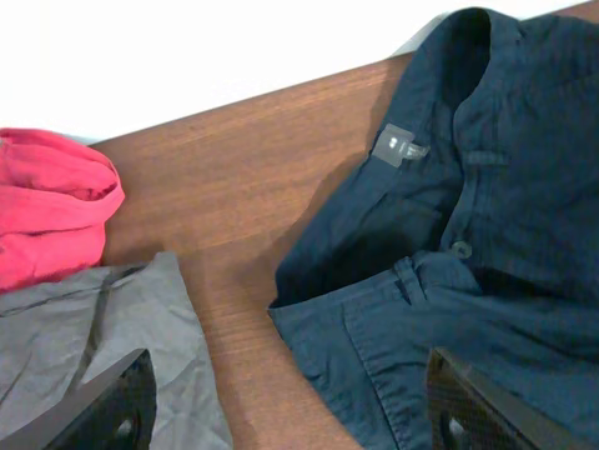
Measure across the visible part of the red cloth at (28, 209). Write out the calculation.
True size: about 14.3 cm
Edge pixels: (0, 146), (60, 279)
Size in pixels = sqrt((60 - 0)^2 + (279 - 146)^2) = 146 px
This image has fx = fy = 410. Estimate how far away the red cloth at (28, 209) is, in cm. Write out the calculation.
Depth = focal length * true size / size in pixels = 410 * 14.3 / 146 = 40.2 cm
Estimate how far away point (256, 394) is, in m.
0.361
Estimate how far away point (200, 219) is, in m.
0.408
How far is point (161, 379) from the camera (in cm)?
34.8
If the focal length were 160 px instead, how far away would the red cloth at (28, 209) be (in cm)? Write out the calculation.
Depth = focal length * true size / size in pixels = 160 * 14.3 / 146 = 15.7 cm
